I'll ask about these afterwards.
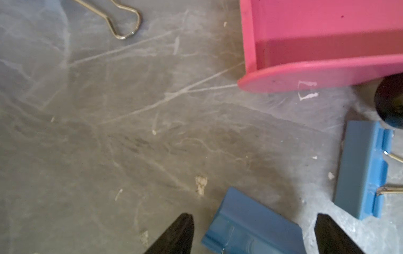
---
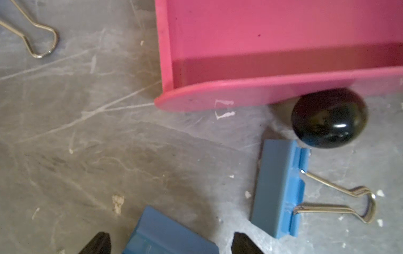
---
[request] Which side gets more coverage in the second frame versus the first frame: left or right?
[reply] Right
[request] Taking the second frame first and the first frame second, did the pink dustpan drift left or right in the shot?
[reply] Right
